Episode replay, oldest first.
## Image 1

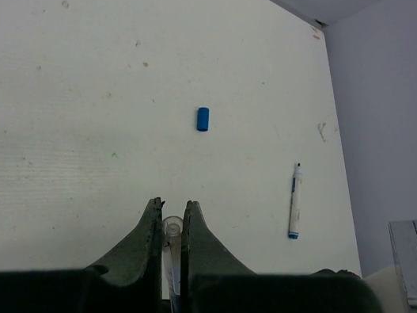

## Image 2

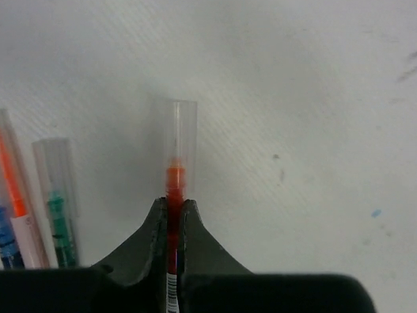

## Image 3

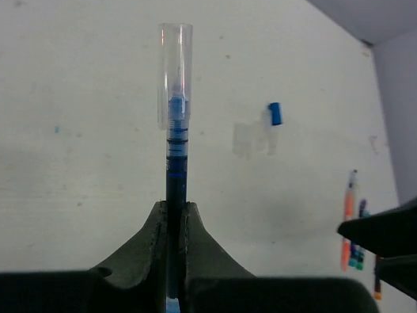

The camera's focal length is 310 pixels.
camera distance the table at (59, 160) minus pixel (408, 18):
-485 millimeters
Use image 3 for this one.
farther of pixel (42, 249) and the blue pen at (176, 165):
pixel (42, 249)
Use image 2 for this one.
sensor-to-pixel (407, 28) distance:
174 millimeters
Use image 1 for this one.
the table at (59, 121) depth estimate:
301 millimeters
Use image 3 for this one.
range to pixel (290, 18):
546 millimeters
